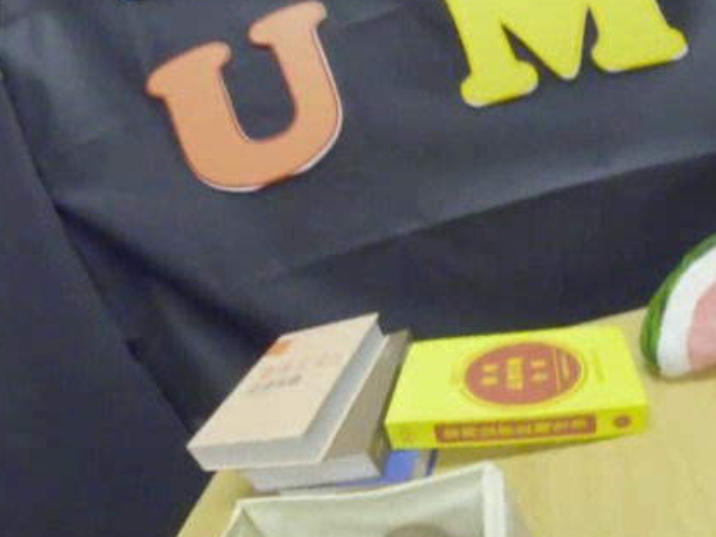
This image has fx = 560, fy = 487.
the spot at 446,431 depth (from camera) = 52.1 centimeters
measured depth of the spot at 517,532 = 27.3 centimeters
front-most of the spot at 673,467, the spot at 126,40 = The spot at 673,467
the spot at 401,336 z-depth = 74.3 centimeters
farthest of the spot at 515,451 and the spot at 520,298 = The spot at 520,298
measured distance the spot at 446,431 to the spot at 401,336 = 23.7 centimeters
the spot at 126,40 to the spot at 515,451 straight line = 101.2 centimeters
